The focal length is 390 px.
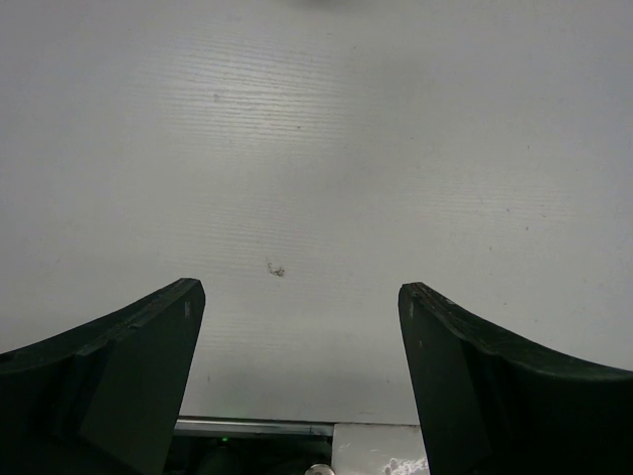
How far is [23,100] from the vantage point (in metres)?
0.33

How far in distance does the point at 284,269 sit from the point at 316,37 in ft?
0.67

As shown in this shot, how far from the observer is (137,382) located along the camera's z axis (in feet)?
0.30

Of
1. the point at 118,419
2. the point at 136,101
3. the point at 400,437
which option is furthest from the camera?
the point at 400,437

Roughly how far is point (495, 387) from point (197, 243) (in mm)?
304

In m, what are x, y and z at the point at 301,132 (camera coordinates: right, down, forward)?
(-0.013, -0.092, 0.347)

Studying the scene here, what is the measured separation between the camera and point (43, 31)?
33.0 cm

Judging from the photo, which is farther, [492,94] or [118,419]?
[492,94]

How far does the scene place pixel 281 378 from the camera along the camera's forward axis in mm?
354

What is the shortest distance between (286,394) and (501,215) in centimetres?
25.7

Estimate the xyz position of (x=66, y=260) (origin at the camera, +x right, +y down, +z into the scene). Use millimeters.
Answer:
(-218, 20, 338)

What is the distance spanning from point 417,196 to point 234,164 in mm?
164

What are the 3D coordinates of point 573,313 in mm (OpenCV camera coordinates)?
(243, 72, 369)

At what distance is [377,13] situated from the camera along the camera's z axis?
34.7cm

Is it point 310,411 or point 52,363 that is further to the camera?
point 310,411

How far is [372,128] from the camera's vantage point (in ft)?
1.15

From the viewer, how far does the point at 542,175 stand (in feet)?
1.19

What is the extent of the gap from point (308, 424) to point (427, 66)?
1.122 feet

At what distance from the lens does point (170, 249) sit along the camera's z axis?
1.127 feet

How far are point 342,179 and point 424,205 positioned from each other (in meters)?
0.08

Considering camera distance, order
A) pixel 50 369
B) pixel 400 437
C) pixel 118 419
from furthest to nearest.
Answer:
1. pixel 400 437
2. pixel 118 419
3. pixel 50 369

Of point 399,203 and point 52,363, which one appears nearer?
point 52,363

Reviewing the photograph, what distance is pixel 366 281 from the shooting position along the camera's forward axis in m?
0.36
